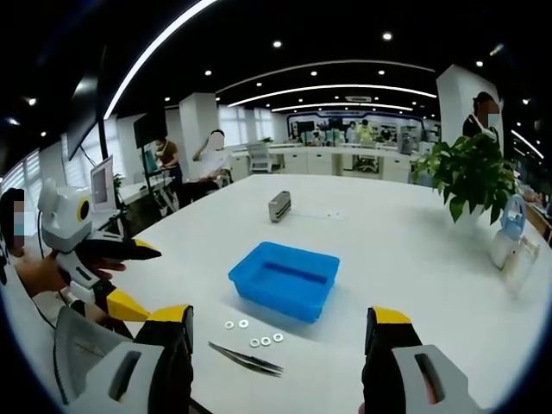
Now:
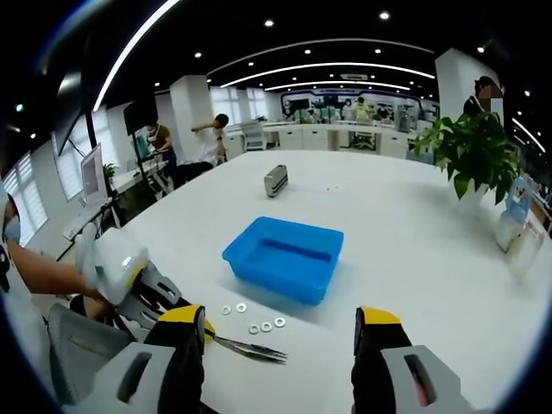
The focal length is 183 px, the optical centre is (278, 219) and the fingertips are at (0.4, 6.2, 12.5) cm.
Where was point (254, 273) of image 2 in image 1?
[257, 293]
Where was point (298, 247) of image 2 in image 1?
[298, 270]
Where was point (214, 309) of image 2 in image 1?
[218, 324]
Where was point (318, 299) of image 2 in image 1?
[314, 318]
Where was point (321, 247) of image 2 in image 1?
[318, 271]
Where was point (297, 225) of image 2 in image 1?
[297, 251]
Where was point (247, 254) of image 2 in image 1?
[251, 276]
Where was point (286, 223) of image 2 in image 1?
[288, 249]
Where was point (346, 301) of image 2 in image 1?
[341, 319]
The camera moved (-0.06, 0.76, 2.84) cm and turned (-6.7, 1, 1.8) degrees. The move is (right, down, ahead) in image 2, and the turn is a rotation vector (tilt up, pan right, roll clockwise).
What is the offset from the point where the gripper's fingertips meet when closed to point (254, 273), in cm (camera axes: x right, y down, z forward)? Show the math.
In image 1: (257, 293)
Lens distortion: small
Without the rotation = (257, 293) rotated by (6.7, -1, -1.8) degrees = (257, 270)
Shift in x = 257 - 254 = 3 px, too small to triangulate
Depth by eye ≈ 26.0 cm
Right of the camera ≈ -3.5 cm
Down from the camera ≈ 8.0 cm
From the fingertips = (right, down, depth) - fingertips = (-3.5, 8.0, 26.0) - (0.4, 6.2, 12.5) = (-3.9, 1.8, 13.5) cm
If I closed now, would that point be between the fingertips? no
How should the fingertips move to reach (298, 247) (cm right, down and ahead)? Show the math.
In image 1: (298, 270)
Lens distortion: small
Without the rotation = (298, 270) rotated by (6.7, -1, -1.8) degrees = (296, 247)
Shift in x = 296 - 298 = -2 px, too small to triangulate
Depth by eye ≈ 33.7 cm
Right of the camera = (x - centre x) × depth / focal length = (298 - 278) × 33.7 / 183 = 3.7 cm
Down from the camera = (y - centre y) × depth / focal length = (247 - 219) × 33.7 / 183 = 5.2 cm
From the fingertips = (right, down, depth) - fingertips = (3.7, 5.2, 33.7) - (0.4, 6.2, 12.5) = (3.3, -1.0, 21.2) cm
If I closed now, would that point be between the fingertips? no
